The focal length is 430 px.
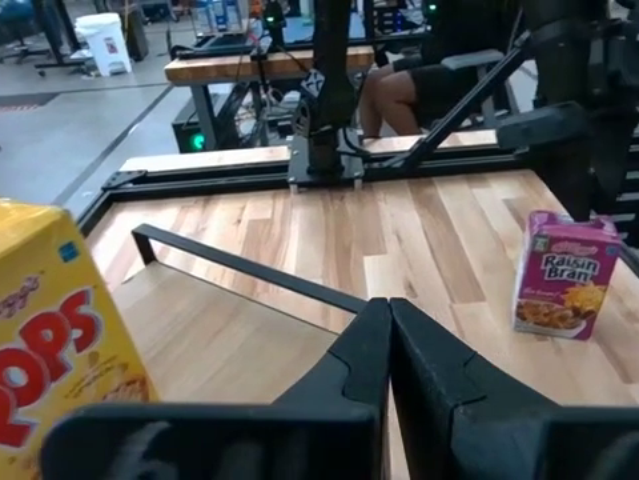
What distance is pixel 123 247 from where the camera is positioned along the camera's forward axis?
64.4 cm

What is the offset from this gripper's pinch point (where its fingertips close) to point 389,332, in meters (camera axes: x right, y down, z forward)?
(-0.005, -0.002, -0.025)

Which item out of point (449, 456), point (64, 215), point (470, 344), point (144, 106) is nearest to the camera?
point (449, 456)

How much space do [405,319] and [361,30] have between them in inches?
76.65

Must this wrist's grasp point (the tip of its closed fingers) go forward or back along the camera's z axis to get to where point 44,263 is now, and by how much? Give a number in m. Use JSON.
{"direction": "forward", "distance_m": 0.053}

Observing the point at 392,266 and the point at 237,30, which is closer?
the point at 392,266

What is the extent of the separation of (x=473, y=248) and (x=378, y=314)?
1.641 feet

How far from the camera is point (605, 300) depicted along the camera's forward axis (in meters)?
0.452

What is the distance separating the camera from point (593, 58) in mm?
309

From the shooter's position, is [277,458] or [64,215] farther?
[64,215]

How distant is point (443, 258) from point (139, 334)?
0.382 meters

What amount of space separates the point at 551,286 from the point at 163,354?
1.105ft

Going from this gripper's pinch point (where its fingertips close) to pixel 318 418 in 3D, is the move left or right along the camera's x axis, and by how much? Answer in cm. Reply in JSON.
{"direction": "left", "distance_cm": 1.9}

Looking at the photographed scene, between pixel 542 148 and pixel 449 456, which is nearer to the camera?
pixel 449 456

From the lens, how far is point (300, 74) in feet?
5.393

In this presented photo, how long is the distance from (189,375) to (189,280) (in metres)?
0.090

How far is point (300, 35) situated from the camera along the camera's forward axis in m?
1.746

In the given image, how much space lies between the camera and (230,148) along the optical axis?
2.106 m

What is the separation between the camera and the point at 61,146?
3545mm

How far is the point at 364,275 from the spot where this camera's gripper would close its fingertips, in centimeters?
43.0

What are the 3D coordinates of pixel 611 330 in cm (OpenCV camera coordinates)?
(30.2, 9.3, 41.9)

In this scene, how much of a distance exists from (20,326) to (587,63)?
38.2 centimetres

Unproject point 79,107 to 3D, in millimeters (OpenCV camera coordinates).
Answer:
(-2316, -1282, 4351)

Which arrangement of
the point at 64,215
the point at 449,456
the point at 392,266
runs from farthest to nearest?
the point at 392,266 > the point at 64,215 > the point at 449,456

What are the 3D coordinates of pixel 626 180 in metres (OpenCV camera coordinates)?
(0.544, -0.105, 0.720)

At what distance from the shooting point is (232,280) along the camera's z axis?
556mm

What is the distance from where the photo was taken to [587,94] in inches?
12.49
